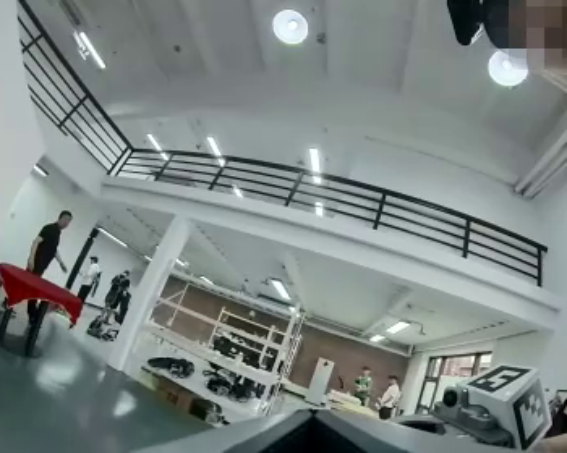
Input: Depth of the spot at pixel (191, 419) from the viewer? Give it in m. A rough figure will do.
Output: 2.1
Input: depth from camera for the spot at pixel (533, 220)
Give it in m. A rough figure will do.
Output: 2.9
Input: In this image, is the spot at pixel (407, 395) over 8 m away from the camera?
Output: No
